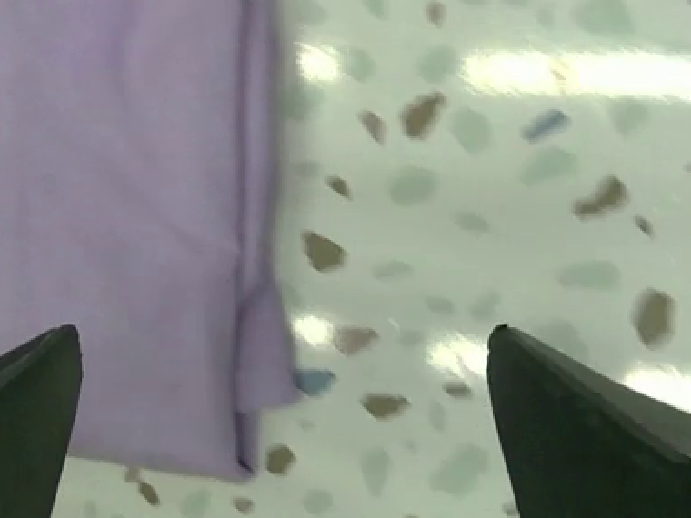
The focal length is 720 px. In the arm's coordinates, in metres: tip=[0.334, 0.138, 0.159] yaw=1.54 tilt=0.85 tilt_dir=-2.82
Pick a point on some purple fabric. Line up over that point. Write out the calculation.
Purple fabric: pixel (53, 139)
Where the gripper would land: (422, 270)
Error right in the picture ~ -0.170 m
Error up in the picture ~ 0.056 m
Picture right, in the arm's axes = (cos(yaw), sin(yaw)) = (cos(1.54), sin(1.54)) = (0.031, 1.000)
Picture up, in the arm's axes = (-sin(yaw), cos(yaw)) = (-1.000, 0.031)
Move = error right * picture right + error up * picture up = -0.170 * (0.031, 1.000) + 0.056 * (-1.000, 0.031) = (-0.061, -0.168) m
Goal = tip + move = (0.334, 0.138) + (-0.061, -0.168) = (0.273, -0.030) m
Length of the move = sqrt((-0.061)**2 + (-0.168)**2) = 0.179 m
Lined up before moving (within 0.02 m)? 0.179 >= 0.02, so no
